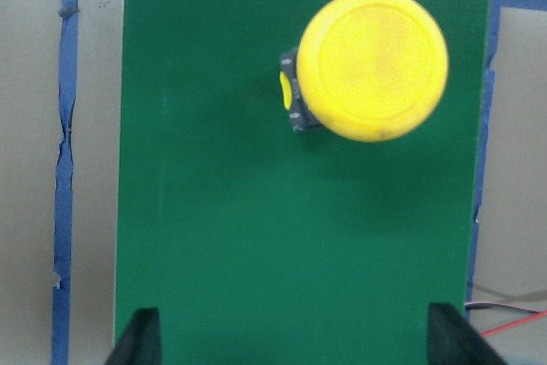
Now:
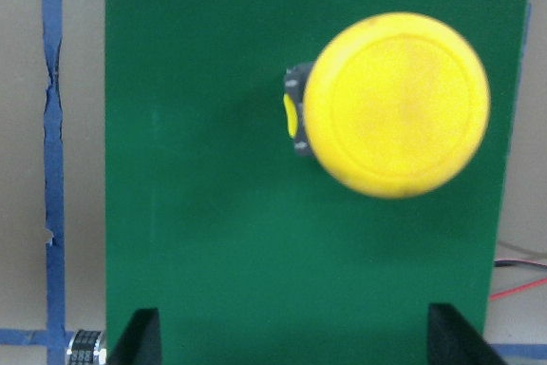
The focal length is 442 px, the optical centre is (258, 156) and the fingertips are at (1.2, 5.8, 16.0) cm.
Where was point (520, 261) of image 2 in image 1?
[495, 304]
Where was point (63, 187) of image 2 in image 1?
[71, 233]
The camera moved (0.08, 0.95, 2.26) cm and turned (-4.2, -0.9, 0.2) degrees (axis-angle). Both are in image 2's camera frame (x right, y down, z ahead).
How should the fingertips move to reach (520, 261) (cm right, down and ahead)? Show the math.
In image 1: (495, 304)
Lens distortion: small
With the camera's turn undone = (495, 304) rotated by (4.2, 0.9, -0.2) degrees = (499, 269)
Parallax in x = 499 - 520 = -21 px
Pixels from centre = 499 - 258 = 241 px
Depth = (focal length · move right - pixels from centre · move ahead) / parallax = (442 · 0.08 - 241 · 2.26) / (-21) = (35.36 - 544.66) / (-21) = -509.3 / (-21) = 24.3 cm
Right of the camera = (x - centre x) · depth / focal length = (520 - 258) · 24.3 / 442 = 14.4 cm
Down from the camera = (y - centre y) · depth / focal length = (261 - 156) · 24.3 / 442 = 5.8 cm
From the fingertips = (right, down, depth) - fingertips = (14.4, 5.8, 24.3) - (1.2, 5.8, 16.0) = (13.2, 0.0, 8.3) cm
Between the fingers? no
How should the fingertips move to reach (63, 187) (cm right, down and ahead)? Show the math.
In image 1: (71, 233)
Lens distortion: small
With the camera's turn undone = (71, 233) rotated by (4.2, 0.9, -0.2) degrees = (81, 200)
Parallax in x = 81 - 63 = 18 px
Pixels from centre = 81 - 258 = -177 px
Depth = (focal length · move right - pixels from centre · move ahead) / parallax = (442 · 0.08 - (-177) · 2.26) / 18 = (35.36 - (-400.02)) / 18 = 435.38 / 18 = 24.2 cm
Right of the camera = (x - centre x) · depth / focal length = (63 - 258) · 24.2 / 442 = -10.7 cm
Down from the camera = (y - centre y) · depth / focal length = (187 - 156) · 24.2 / 442 = 1.7 cm
From the fingertips = (right, down, depth) - fingertips = (-10.7, 1.7, 24.2) - (1.2, 5.8, 16.0) = (-11.9, -4.1, 8.2) cm
Between the fingers? no
